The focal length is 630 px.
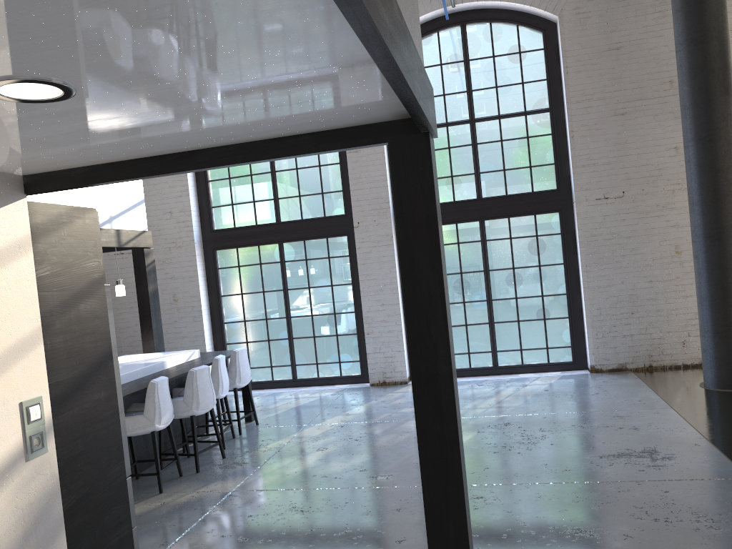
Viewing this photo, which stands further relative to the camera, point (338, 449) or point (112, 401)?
point (338, 449)

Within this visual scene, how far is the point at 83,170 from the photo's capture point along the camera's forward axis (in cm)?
278

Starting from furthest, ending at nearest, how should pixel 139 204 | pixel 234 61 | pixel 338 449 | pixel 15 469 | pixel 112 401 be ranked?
pixel 139 204 > pixel 338 449 > pixel 112 401 > pixel 15 469 > pixel 234 61

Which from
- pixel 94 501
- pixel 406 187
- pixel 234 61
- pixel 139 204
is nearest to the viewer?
pixel 234 61

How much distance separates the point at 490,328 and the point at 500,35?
13.4 ft

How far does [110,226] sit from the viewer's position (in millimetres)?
6819

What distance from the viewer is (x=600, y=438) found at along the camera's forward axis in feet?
18.4

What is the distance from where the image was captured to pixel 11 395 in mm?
2673

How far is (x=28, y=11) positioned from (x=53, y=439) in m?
2.20

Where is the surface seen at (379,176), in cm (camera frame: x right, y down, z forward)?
(19, -151, 893)

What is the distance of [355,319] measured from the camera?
9375mm

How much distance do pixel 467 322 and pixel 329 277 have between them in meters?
2.13

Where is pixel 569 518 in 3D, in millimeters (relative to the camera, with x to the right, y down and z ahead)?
(1291, 1488, 4024)

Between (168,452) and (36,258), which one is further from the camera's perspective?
(168,452)

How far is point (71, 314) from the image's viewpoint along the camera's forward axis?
126 inches

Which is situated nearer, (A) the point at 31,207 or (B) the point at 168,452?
(A) the point at 31,207

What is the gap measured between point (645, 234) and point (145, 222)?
628 centimetres

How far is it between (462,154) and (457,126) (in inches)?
15.8

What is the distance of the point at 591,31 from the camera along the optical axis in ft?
27.1

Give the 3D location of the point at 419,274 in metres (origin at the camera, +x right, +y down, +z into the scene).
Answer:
(0.20, -0.04, 2.37)

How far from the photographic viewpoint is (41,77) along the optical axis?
161 cm

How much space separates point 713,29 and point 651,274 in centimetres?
300

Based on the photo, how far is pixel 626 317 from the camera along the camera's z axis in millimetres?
8335
